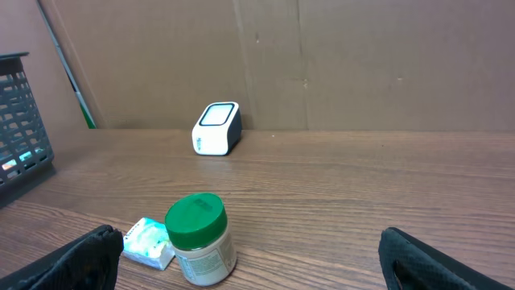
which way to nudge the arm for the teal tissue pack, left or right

Left

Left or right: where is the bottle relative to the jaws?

Left

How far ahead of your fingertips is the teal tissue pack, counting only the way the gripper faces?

Around 17.1 centimetres

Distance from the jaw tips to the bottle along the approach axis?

Around 13.4 centimetres

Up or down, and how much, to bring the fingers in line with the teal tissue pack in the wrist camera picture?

17.9 centimetres down

